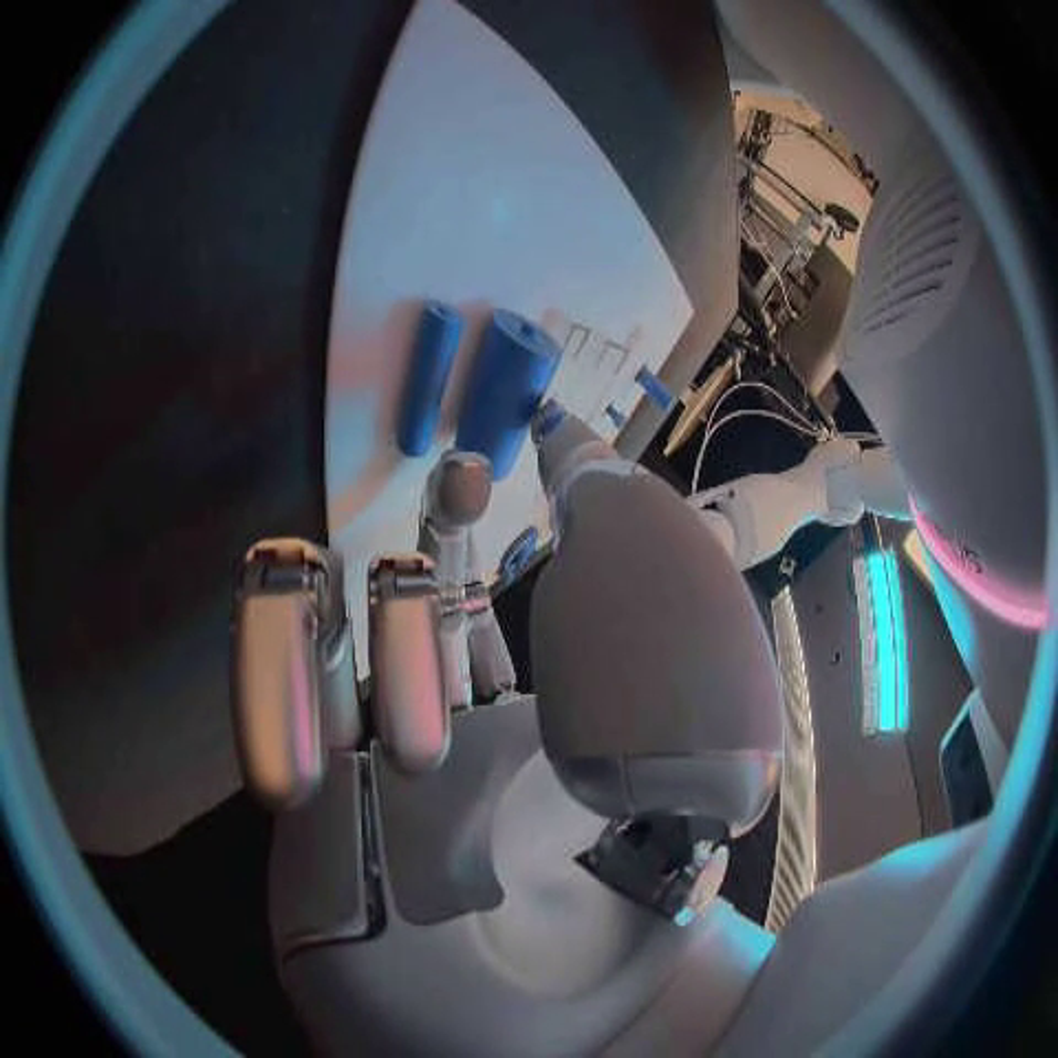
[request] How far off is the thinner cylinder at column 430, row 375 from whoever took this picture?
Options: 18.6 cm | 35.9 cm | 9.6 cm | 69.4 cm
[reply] 9.6 cm
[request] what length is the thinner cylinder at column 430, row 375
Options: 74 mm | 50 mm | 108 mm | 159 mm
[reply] 50 mm
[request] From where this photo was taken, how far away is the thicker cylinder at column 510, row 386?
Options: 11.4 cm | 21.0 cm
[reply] 11.4 cm
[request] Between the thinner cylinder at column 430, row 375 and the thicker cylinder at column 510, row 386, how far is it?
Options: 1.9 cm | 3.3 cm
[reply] 3.3 cm
